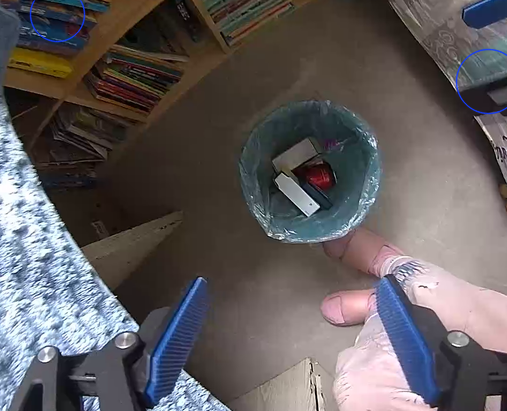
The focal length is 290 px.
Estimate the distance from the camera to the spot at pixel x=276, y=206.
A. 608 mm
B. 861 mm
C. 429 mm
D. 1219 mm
A.
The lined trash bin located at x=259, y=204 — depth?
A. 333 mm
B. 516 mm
B.
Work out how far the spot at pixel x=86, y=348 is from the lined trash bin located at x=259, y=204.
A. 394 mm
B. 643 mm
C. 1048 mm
A.
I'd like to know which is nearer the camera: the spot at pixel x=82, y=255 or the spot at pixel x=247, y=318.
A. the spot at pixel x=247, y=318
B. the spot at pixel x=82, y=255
B.
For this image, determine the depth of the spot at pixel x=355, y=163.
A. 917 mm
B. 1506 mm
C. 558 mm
C.
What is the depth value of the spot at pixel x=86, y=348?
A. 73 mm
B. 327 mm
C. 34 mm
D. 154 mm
D.
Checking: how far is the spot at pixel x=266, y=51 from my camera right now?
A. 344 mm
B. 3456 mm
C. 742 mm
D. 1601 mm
C.
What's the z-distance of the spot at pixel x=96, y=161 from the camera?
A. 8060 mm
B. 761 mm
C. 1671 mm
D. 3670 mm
B.
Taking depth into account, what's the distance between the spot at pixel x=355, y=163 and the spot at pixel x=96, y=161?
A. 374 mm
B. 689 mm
B.
